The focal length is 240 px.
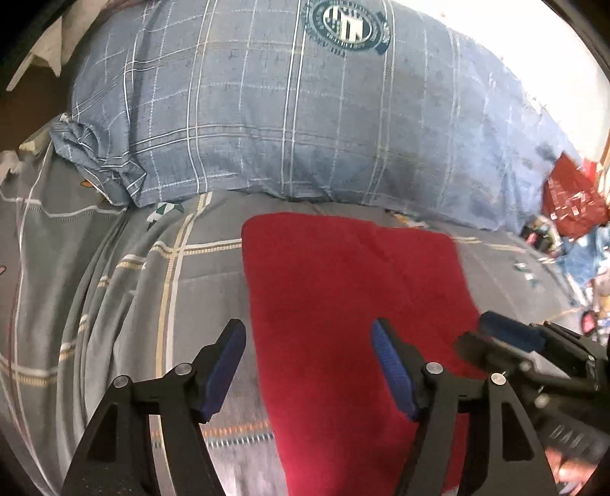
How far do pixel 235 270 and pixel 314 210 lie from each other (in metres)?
0.171

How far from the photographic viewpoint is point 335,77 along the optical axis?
11.44 inches

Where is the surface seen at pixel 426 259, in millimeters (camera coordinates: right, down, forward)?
(112, 1, 201)

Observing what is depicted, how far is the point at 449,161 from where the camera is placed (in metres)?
0.370

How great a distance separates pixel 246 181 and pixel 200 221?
10.2 cm

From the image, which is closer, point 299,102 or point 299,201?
point 299,102

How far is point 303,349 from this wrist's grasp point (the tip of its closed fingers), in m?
0.024

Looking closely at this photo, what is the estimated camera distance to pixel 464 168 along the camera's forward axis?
0.376m

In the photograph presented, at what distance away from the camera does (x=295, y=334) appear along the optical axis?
147 mm

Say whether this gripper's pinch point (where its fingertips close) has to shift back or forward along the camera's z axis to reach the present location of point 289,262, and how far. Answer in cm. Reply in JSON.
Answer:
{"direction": "forward", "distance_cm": 6.0}

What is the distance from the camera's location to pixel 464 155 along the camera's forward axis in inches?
14.32

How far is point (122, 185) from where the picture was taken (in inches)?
11.38

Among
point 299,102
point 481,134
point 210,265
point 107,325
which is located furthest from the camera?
point 481,134

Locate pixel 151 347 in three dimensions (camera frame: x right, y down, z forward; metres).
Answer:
(-0.143, 0.082, 0.174)

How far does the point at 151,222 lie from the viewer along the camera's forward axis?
0.280 meters

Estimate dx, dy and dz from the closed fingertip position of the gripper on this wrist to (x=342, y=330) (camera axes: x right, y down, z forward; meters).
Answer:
(0.024, 0.013, 0.020)

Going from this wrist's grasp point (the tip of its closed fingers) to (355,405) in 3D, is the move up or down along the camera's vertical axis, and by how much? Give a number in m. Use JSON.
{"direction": "down", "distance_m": 0.049}

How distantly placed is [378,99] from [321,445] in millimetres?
435

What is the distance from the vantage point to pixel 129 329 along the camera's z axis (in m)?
0.168

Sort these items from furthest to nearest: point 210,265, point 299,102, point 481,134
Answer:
point 481,134 → point 299,102 → point 210,265

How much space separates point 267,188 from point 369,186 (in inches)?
6.84

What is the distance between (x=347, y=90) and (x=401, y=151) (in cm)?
13.9

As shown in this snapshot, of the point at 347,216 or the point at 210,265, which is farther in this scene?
the point at 347,216

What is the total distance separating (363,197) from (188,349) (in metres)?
0.357

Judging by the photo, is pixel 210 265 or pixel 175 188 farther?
pixel 175 188

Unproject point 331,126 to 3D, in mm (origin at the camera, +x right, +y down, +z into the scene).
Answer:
(39, -203, 326)

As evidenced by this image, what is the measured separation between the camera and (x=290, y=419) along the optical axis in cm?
11.2
